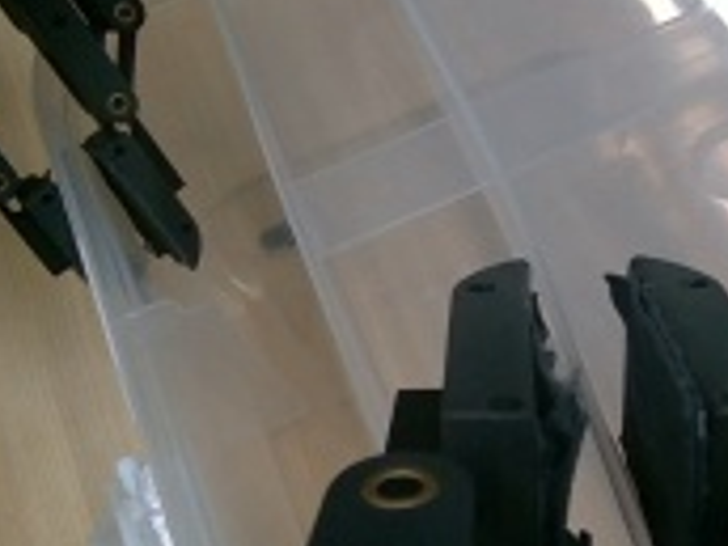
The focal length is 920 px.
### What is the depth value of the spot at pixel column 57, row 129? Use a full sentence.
From the lens, the spot at pixel column 57, row 129 is about 24.6 centimetres away.

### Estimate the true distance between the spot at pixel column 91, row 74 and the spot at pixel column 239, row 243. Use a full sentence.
The segment joining the spot at pixel column 91, row 74 and the spot at pixel column 239, row 243 has a length of 10.8 centimetres.

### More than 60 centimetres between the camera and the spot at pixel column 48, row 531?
nope

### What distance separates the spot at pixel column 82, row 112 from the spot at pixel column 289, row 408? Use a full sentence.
The 3D distance between the spot at pixel column 82, row 112 and the spot at pixel column 289, row 408 comes to 11.2 centimetres.

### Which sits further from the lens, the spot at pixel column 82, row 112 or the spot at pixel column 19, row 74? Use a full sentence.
Ranking the spot at pixel column 19, row 74 and the spot at pixel column 82, row 112 by depth, the farther comes out as the spot at pixel column 19, row 74.

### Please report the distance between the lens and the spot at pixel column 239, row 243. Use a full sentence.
The z-distance from the camera to the spot at pixel column 239, row 243 is 33.7 centimetres.

